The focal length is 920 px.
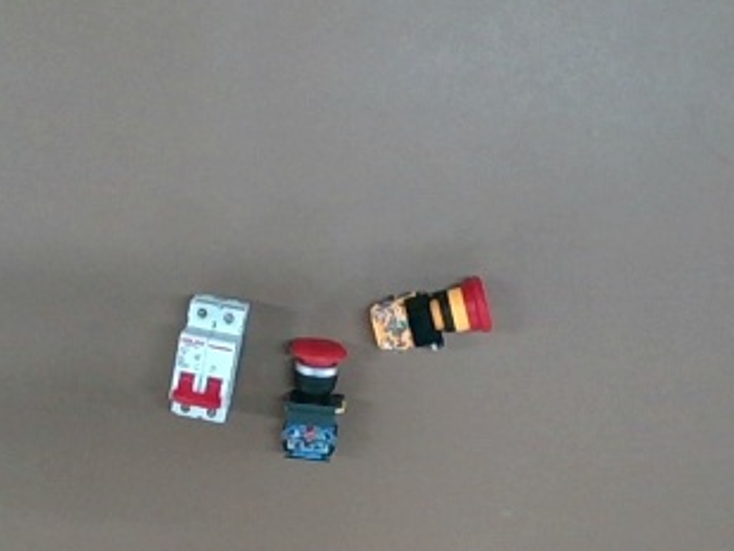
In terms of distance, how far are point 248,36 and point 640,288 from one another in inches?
12.29

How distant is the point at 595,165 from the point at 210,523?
366 mm

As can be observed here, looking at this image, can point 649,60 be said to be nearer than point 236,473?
Yes

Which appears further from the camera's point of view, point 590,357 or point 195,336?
point 590,357

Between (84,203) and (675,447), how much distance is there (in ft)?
1.449

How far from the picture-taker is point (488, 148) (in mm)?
614

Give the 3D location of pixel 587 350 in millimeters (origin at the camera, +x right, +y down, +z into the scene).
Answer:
(151, 51, 634)

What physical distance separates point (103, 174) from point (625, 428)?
1.310ft

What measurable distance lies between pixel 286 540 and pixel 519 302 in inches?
9.31

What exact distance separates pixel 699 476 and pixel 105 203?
0.453 m

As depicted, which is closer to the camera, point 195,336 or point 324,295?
point 195,336

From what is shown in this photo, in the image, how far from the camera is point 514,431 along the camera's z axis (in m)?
0.643

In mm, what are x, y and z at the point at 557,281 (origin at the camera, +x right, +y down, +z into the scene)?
(128, 4, 627)

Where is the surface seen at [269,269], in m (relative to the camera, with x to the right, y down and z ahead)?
(-0.067, -0.004, 0.627)

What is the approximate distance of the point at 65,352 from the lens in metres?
0.636

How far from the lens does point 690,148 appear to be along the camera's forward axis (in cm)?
61.4

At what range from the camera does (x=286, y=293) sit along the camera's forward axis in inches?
24.77

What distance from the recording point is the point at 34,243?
62.5 centimetres

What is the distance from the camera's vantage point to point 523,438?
64.3 centimetres

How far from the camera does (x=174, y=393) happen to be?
57.0 cm

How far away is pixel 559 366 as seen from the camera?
2.087 ft
